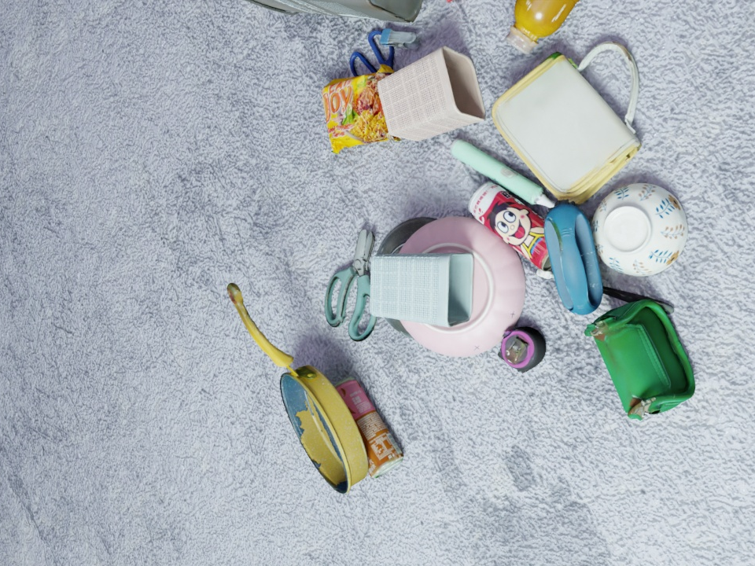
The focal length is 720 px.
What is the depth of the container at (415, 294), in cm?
91.8
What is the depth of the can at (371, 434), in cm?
107.8
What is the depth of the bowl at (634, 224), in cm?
85.2
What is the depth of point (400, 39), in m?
1.004
